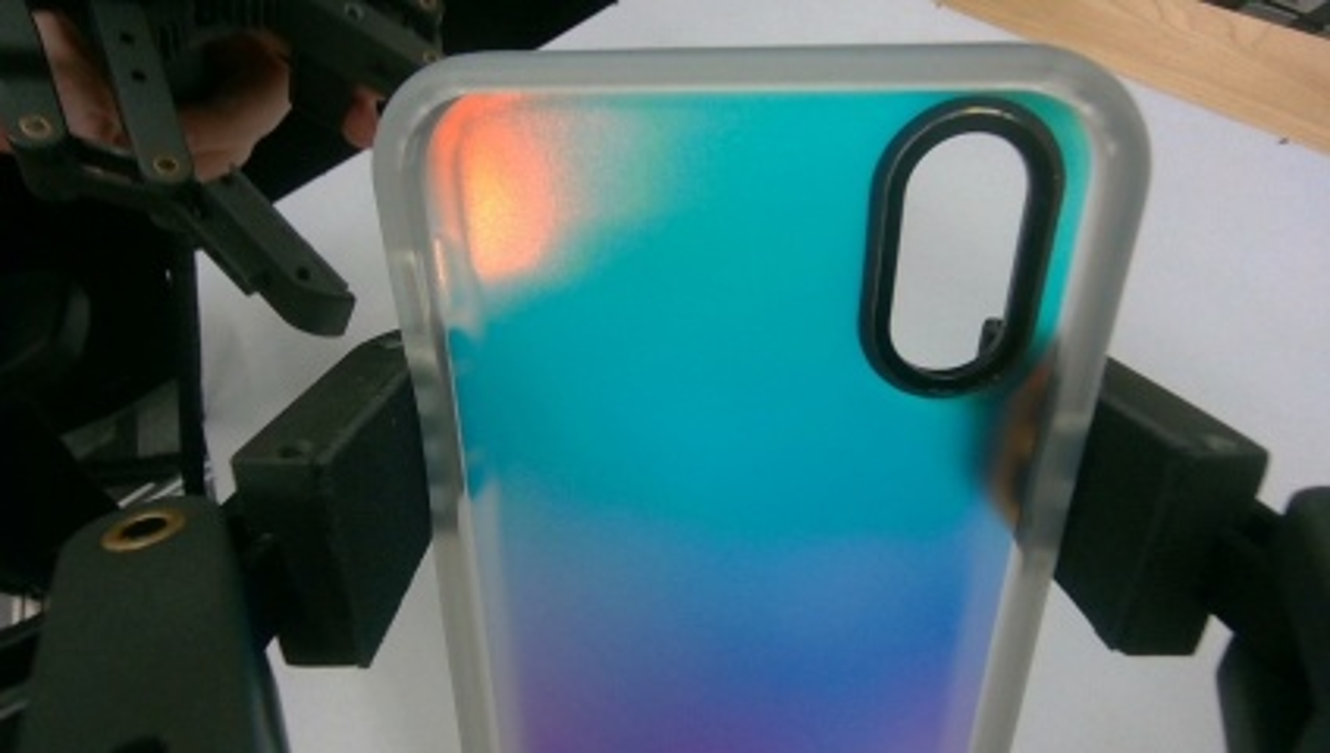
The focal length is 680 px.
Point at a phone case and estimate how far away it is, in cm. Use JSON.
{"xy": [738, 472], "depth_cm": 8.2}
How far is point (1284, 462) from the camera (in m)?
0.22
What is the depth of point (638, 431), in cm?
8.2
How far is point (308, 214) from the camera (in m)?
0.46
